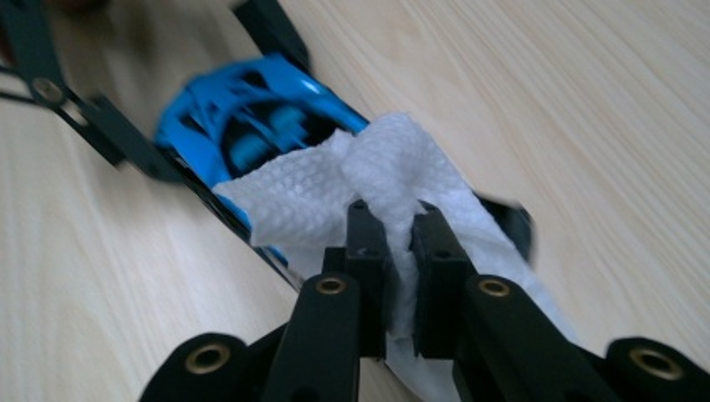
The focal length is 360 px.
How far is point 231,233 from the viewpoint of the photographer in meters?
0.143

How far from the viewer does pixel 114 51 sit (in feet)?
0.575

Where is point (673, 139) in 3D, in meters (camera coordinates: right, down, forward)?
(0.162, -0.032, 0.182)

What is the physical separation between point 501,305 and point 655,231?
146 mm

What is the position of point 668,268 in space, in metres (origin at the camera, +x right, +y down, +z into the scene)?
(0.133, 0.028, 0.152)

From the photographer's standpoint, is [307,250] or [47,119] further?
[47,119]

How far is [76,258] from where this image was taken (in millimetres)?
134

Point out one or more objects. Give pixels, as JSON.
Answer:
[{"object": "white tissue", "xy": [352, 180]}]

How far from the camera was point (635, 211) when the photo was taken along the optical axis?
0.163 m

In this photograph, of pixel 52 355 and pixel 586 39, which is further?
pixel 586 39

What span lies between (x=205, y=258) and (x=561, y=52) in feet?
0.695

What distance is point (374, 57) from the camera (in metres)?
0.188

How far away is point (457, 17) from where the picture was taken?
20.7cm

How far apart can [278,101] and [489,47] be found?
12.7 centimetres

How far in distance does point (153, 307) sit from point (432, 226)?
0.106 meters

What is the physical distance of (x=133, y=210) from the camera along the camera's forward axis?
5.64 inches

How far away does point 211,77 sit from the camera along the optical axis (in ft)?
0.488
